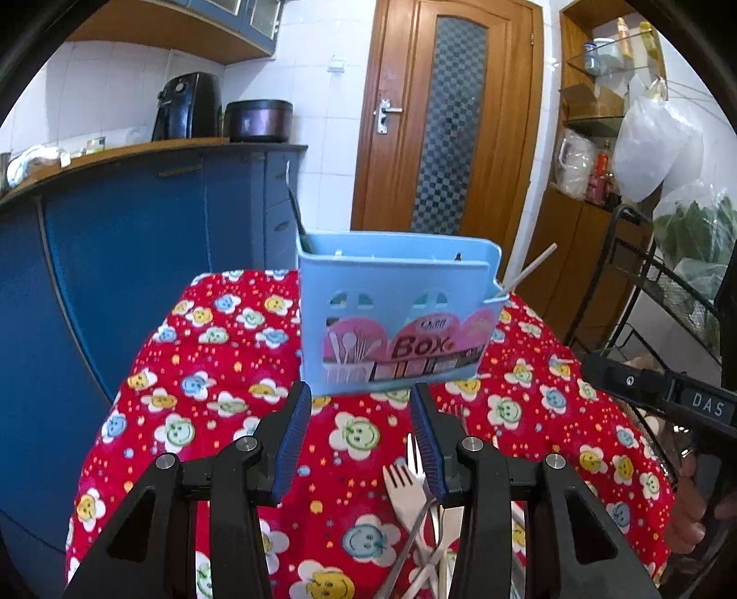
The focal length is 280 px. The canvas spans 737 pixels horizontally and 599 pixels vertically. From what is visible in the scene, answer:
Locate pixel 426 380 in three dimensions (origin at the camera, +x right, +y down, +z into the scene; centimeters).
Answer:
(6.2, 6.3, 26.7)

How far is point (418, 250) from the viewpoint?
0.26 metres

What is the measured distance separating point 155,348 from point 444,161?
1.36m

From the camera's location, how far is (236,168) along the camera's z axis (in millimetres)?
746

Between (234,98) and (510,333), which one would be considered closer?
(510,333)

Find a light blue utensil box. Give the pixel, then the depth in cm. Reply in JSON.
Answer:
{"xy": [396, 318], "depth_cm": 20.9}

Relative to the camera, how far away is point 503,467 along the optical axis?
0.07 m

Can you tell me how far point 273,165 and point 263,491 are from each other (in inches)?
46.35

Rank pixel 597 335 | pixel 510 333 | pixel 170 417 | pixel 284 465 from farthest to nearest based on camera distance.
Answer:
pixel 597 335
pixel 510 333
pixel 170 417
pixel 284 465

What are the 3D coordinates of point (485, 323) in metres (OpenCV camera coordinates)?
(0.116, 0.007, 0.251)

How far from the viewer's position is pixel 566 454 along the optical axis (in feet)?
0.64

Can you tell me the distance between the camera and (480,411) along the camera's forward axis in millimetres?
244

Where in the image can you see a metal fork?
(415, 452)

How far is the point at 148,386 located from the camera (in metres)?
0.23

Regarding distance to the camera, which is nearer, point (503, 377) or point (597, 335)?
point (503, 377)

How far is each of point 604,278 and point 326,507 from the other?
0.95 m

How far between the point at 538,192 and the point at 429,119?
65.5cm

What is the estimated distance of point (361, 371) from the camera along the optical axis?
0.24 metres

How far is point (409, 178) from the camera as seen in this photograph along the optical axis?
1240 mm

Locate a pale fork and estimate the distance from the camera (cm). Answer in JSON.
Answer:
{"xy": [406, 493], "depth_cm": 17.1}

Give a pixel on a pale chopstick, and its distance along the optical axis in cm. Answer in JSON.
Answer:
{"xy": [530, 270], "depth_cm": 23.1}

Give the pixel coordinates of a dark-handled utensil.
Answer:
[297, 217]
